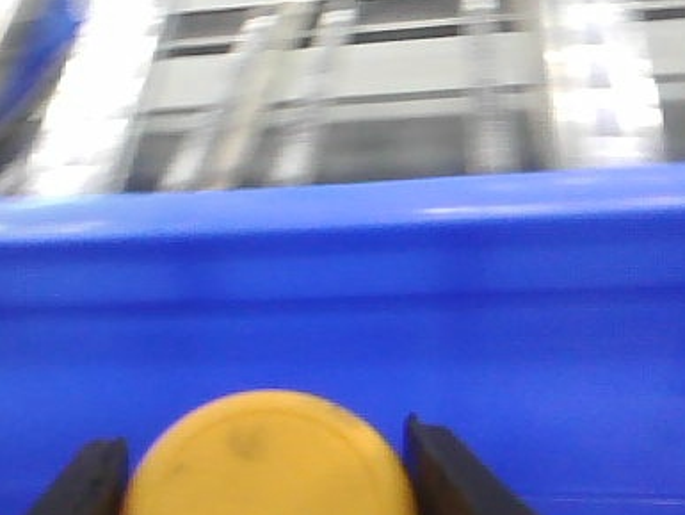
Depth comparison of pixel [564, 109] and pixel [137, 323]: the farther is pixel [564, 109].
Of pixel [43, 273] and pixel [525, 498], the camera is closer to pixel [43, 273].
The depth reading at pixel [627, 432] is 29.4 centimeters.
